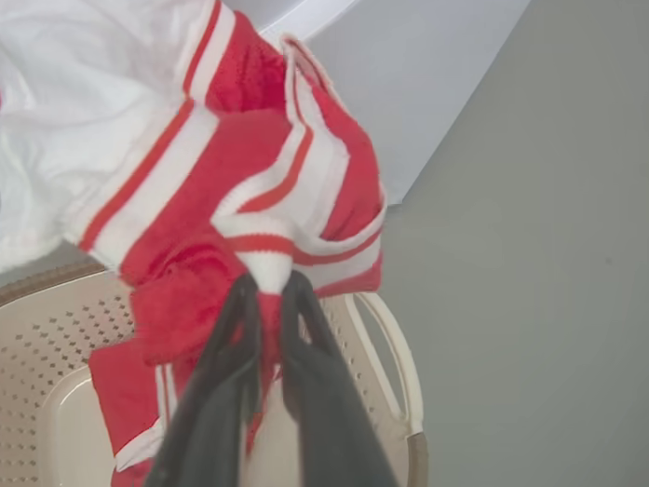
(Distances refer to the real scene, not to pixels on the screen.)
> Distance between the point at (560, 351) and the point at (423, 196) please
23.4 cm
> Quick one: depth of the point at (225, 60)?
19.0 cm
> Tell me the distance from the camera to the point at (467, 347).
50.8 cm
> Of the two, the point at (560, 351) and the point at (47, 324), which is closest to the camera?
the point at (47, 324)
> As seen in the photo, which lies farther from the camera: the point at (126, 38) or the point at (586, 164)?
the point at (586, 164)
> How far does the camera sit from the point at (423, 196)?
59.6 cm
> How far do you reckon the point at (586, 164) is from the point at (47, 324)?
68.5 cm
